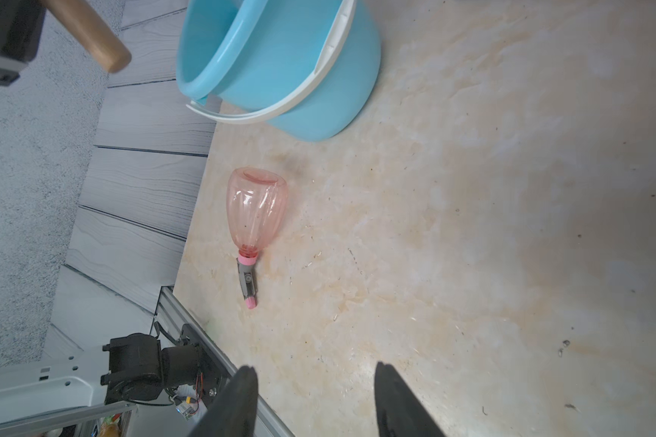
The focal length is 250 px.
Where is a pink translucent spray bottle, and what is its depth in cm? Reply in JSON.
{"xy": [256, 197], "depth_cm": 33.5}
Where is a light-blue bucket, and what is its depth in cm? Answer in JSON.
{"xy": [272, 40], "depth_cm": 21.2}
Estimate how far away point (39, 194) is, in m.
0.503
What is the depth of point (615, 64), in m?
0.177
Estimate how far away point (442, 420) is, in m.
0.207
